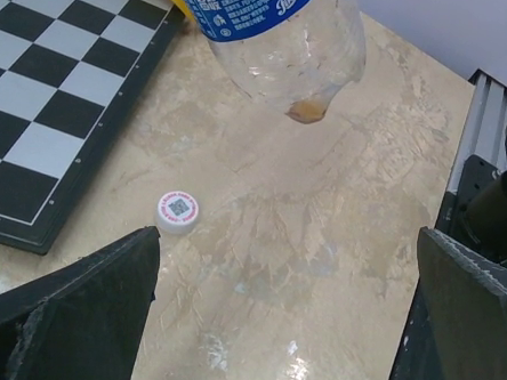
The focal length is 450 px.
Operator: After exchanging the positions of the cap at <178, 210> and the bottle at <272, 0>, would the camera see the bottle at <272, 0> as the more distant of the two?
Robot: yes
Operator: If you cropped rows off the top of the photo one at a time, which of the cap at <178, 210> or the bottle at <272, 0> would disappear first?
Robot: the bottle
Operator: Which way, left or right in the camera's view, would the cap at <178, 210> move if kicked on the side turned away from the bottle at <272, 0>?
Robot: right
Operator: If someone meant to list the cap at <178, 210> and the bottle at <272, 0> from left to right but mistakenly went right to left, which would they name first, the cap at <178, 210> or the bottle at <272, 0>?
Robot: the bottle
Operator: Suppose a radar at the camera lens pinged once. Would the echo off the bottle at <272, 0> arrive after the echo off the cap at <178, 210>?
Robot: no
